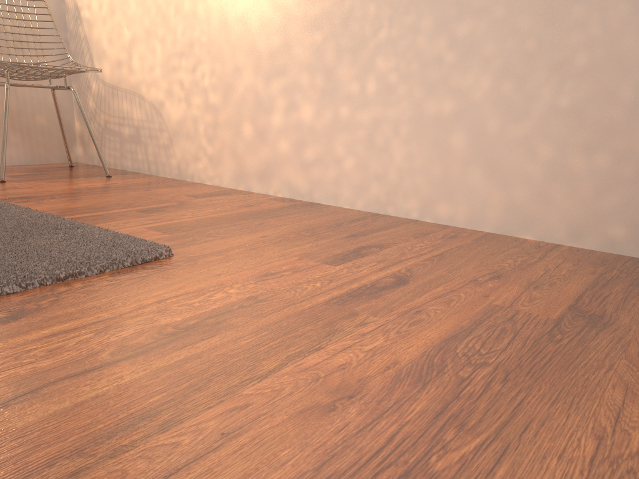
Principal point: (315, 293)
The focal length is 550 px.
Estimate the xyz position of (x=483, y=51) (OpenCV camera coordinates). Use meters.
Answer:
(0.51, -0.73, 1.66)

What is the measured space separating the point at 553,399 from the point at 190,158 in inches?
84.1

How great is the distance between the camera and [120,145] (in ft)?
9.19

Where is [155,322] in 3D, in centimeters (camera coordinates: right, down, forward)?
(-27, 5, 92)

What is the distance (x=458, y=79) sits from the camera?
5.66 ft

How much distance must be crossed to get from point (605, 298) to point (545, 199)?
570 millimetres

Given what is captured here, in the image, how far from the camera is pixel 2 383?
0.70m

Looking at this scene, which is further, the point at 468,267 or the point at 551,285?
the point at 468,267

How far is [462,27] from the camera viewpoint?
1.68m

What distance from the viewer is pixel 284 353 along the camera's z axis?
0.83m

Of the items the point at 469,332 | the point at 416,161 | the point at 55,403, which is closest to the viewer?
the point at 55,403

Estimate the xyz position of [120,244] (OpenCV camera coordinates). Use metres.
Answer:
(-0.46, -0.12, 1.31)

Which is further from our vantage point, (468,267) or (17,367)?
(468,267)

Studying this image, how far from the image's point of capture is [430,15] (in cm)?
173

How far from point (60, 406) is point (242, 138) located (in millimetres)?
1825

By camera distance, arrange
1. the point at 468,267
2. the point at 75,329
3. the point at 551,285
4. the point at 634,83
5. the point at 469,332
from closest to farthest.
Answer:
the point at 75,329, the point at 469,332, the point at 551,285, the point at 468,267, the point at 634,83

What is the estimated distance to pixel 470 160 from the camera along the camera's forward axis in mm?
1763

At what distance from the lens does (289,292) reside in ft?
3.63

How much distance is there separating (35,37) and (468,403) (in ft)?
9.59

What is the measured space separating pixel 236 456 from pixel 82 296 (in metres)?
0.58

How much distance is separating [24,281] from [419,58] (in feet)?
4.50

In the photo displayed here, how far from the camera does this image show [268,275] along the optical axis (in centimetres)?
121

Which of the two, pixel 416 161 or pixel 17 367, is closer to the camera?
pixel 17 367
